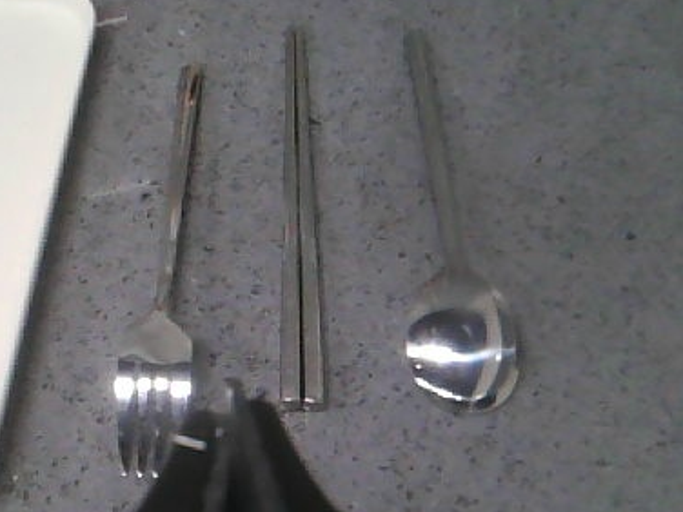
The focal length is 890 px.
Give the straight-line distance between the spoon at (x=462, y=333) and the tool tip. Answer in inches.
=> My estimate: 7.9 in.
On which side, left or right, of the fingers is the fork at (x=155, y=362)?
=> From what I can see, left.
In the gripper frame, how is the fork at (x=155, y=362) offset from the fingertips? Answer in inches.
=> You'd move 1.0 in left, 2.9 in down and 6.4 in forward.
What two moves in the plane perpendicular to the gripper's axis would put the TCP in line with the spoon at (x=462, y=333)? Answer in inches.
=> Move 3.1 in right and 2.6 in down.
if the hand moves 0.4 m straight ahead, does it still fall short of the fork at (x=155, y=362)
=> No.
